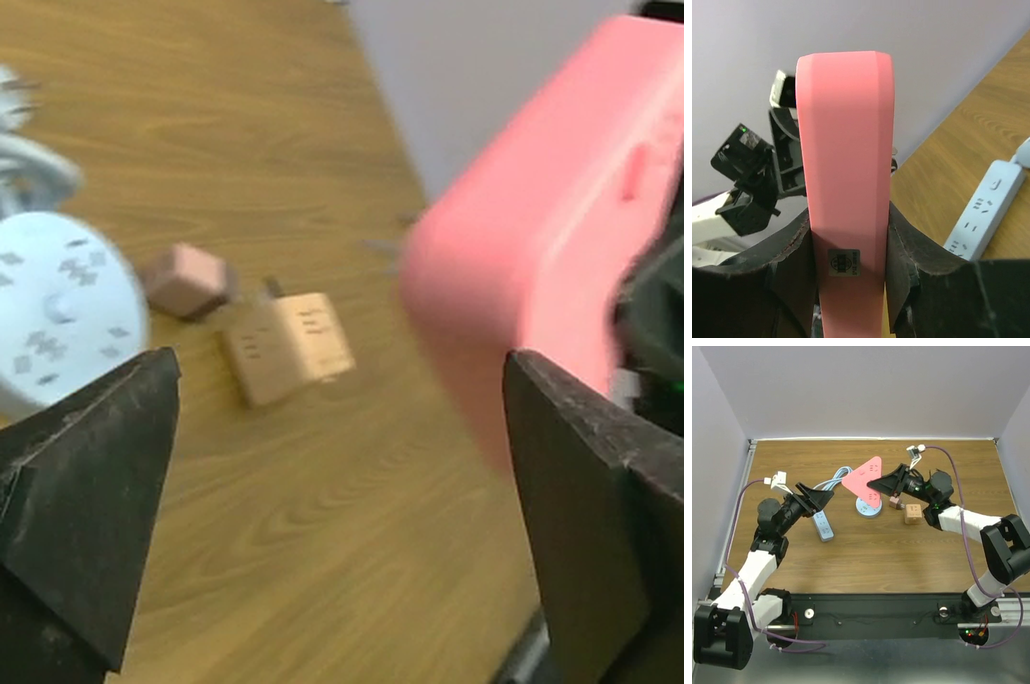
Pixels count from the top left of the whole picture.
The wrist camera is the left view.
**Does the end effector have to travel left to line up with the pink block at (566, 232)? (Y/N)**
N

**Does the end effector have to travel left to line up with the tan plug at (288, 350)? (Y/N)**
Y

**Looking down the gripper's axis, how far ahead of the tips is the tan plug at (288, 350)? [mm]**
181 millimetres

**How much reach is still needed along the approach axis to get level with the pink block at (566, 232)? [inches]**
0.9 inches

